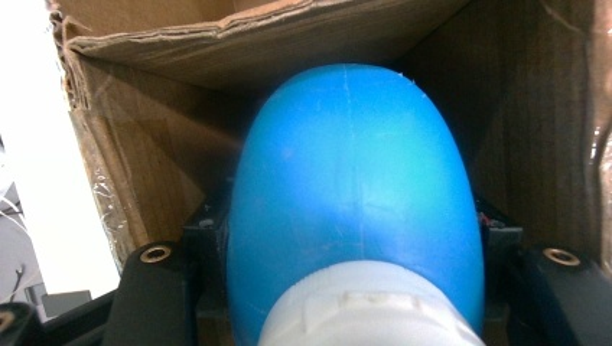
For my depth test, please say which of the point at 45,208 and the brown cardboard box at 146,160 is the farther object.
The point at 45,208 is the more distant one.
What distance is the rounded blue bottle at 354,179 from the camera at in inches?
Depth: 2.5 inches.
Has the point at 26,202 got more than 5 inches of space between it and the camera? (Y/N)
Y
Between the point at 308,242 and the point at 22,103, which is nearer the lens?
The point at 308,242.
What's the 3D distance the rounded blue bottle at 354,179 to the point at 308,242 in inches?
It comes to 0.6 inches.
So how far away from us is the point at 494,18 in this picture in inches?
I'd say 3.0 inches.
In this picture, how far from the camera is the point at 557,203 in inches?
That's 2.6 inches.
